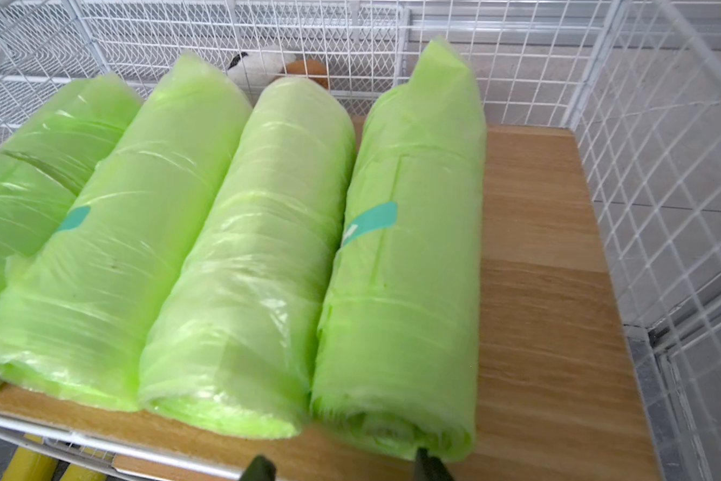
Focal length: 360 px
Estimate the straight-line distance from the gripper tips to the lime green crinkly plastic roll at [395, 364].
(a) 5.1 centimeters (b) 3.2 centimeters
b
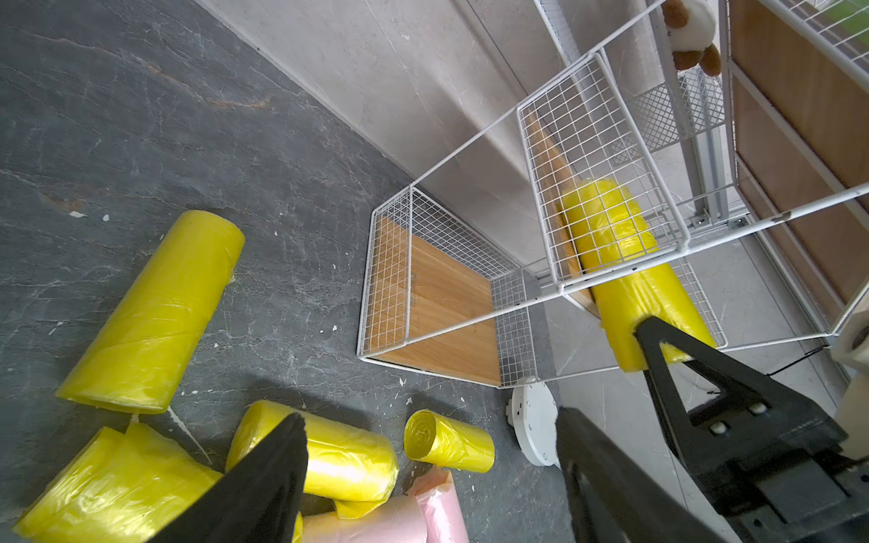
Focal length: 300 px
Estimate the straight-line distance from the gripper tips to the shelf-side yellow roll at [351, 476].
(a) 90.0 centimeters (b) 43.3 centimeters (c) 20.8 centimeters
c
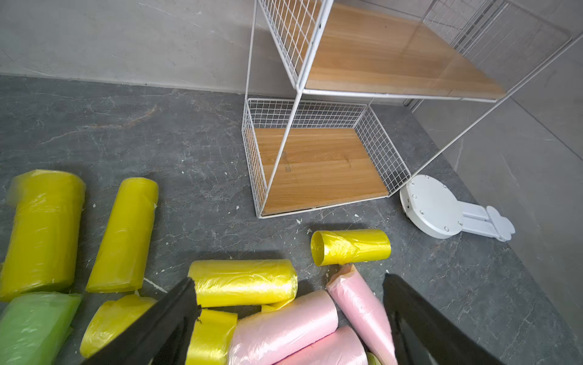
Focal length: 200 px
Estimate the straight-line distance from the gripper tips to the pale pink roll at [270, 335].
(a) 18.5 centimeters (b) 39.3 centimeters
a
